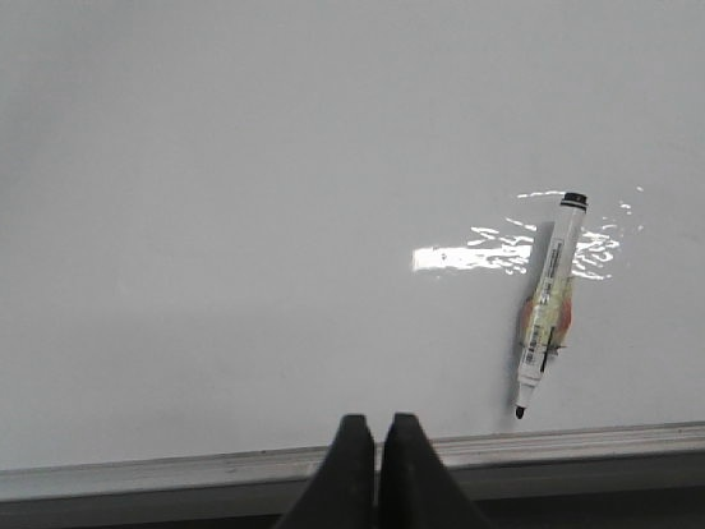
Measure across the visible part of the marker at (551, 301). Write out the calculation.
Physical size ≈ 12.2 cm
Edge pixels: (516, 401), (586, 203)
Size in the image = √((586 − 516)² + (401 − 203)²) = 210 px
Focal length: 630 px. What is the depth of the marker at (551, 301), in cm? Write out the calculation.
Depth = focal length × physical size ÷ size in the image = 630 × 12.2 ÷ 210 = 36.6 cm
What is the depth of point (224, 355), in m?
0.387
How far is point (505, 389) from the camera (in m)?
0.390
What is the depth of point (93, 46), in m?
0.392
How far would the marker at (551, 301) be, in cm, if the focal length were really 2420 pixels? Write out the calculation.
Depth = focal length × physical size ÷ size in the image = 2420 × 12.2 ÷ 210 = 140.6 cm
